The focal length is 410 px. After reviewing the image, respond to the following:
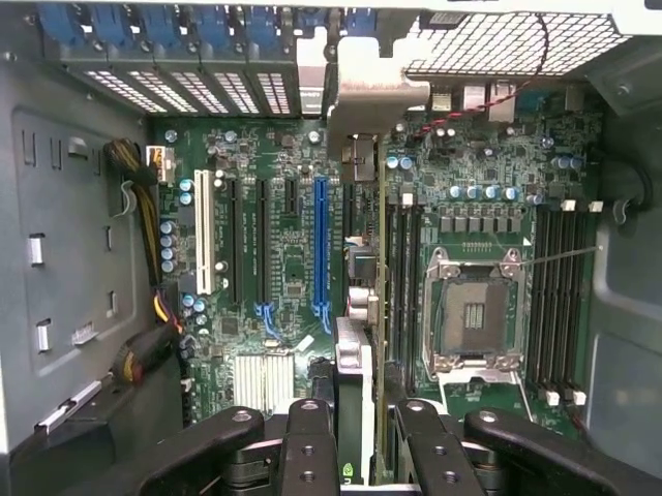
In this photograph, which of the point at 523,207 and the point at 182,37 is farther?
the point at 523,207

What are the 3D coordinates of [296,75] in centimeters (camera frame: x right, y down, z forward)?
(-1.7, -8.7, 19.9)

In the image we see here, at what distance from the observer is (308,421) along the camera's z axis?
0.101 m

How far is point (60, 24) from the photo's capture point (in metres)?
0.164

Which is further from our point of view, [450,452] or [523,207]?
[523,207]

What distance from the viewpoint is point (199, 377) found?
1.001 ft

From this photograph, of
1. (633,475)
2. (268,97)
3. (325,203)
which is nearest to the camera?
(633,475)

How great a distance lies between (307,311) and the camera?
0.991 ft

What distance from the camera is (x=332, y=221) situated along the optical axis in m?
0.294

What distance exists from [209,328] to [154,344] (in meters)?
0.065

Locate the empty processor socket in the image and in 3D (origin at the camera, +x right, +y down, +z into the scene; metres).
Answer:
(464, 315), at (0.101, 0.047, 0.305)

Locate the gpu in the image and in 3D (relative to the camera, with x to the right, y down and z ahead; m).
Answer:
[358, 362], at (0.009, 0.035, 0.130)

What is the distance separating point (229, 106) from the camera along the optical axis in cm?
25.8

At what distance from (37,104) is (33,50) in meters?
0.022

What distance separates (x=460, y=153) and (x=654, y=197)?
12.4cm

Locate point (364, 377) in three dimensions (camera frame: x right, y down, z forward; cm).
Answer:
(1.1, 3.8, 12.5)

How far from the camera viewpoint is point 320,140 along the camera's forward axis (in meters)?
0.290

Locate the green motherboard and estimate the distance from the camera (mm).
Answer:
[291,258], 297 mm

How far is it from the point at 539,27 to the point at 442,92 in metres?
0.092

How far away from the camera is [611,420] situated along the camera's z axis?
290 millimetres
